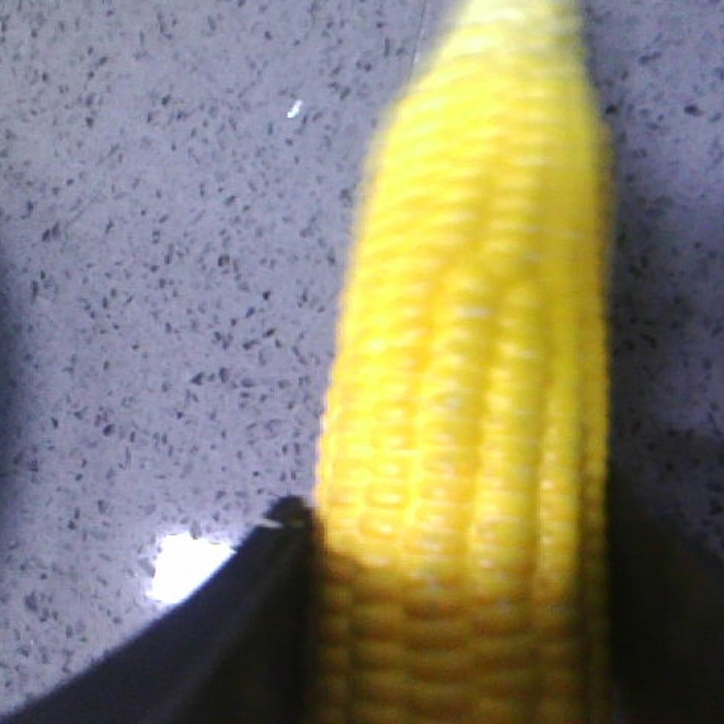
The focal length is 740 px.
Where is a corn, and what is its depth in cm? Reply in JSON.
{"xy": [462, 579], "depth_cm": 9.8}
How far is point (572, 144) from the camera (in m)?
0.117
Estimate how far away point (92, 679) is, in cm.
6.9
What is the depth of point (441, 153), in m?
0.117
